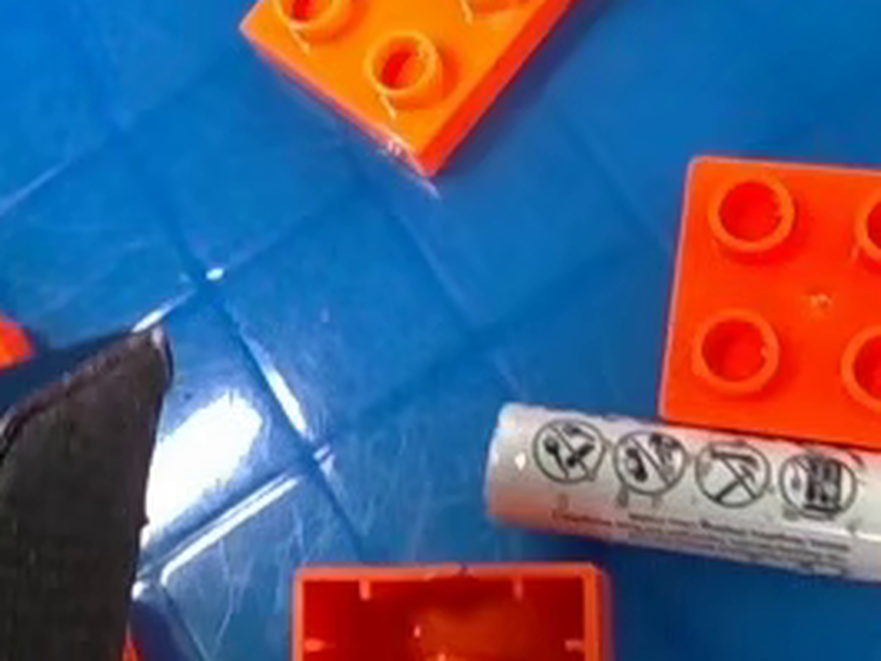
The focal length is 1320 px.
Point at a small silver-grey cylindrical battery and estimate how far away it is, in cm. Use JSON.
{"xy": [779, 503], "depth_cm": 13.4}
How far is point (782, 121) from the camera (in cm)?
15.9
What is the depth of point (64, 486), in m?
0.082
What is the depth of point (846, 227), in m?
0.145
